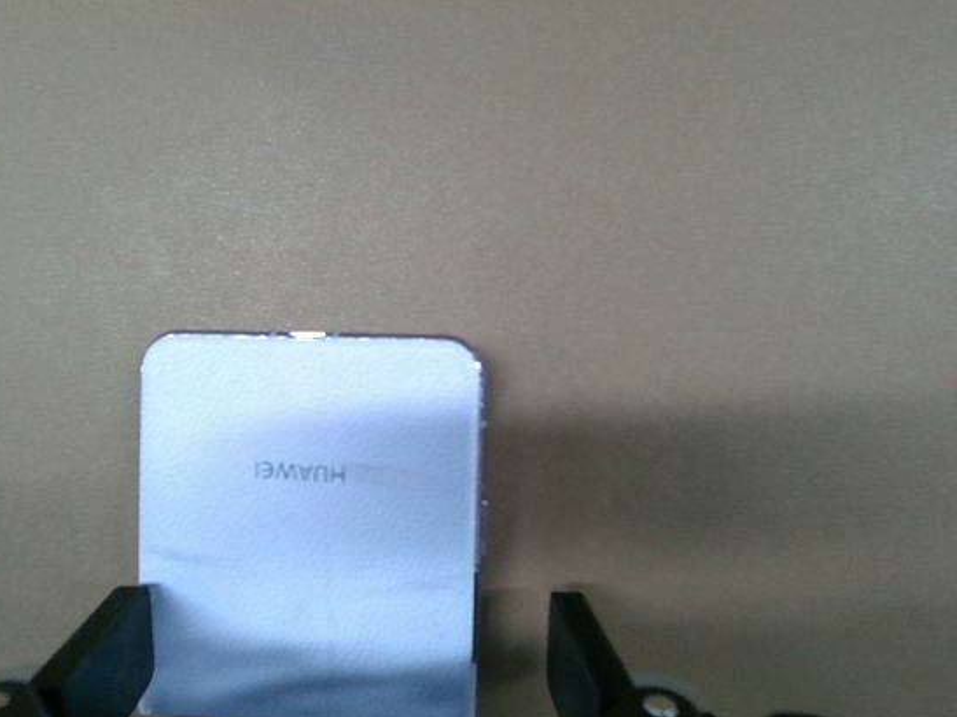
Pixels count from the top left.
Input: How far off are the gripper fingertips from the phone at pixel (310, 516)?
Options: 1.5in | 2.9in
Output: 1.5in
